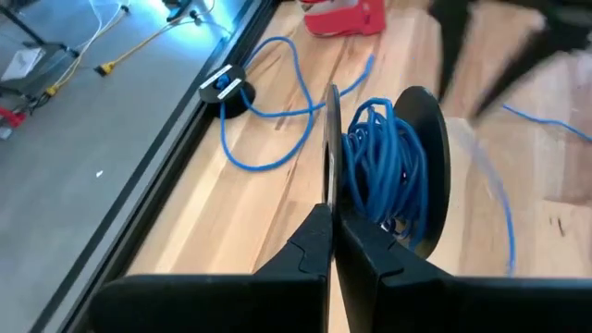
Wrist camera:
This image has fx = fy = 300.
(1) Roughly how far is the round black disc @ 225,88 from the black spool @ 436,139 in the actual scene in cm? Return JSON.
Solution: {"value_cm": 32.5}
(2) Depth order question: does the round black disc @ 225,88 come after pixel 149,159 going away from the camera? Return JSON.
Solution: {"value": false}
(3) Is pixel 348,228 farther from the camera than the black spool @ 436,139, or is it the other way around? Return JSON.
Solution: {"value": "black spool @ 436,139"}
